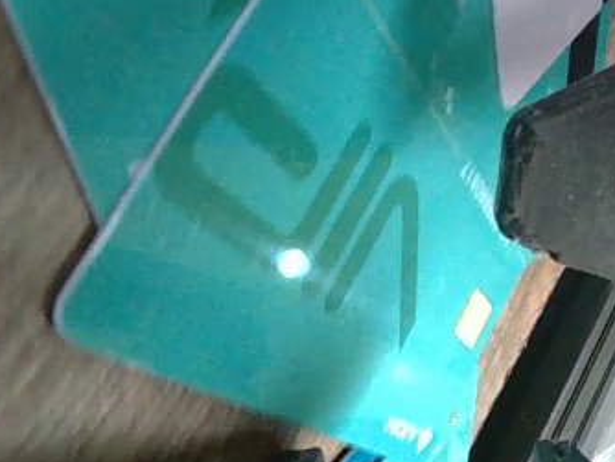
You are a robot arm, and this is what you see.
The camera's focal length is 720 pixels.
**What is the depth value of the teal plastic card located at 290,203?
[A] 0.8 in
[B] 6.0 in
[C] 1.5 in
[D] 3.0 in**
D

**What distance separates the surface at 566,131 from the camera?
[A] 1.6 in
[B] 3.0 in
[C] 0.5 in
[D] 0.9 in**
B

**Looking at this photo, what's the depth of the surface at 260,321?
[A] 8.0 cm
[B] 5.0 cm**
A

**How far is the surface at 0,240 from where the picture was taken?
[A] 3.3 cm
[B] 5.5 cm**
B

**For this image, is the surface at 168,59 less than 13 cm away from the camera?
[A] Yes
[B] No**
A

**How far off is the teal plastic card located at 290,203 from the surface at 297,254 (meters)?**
0.007 m.

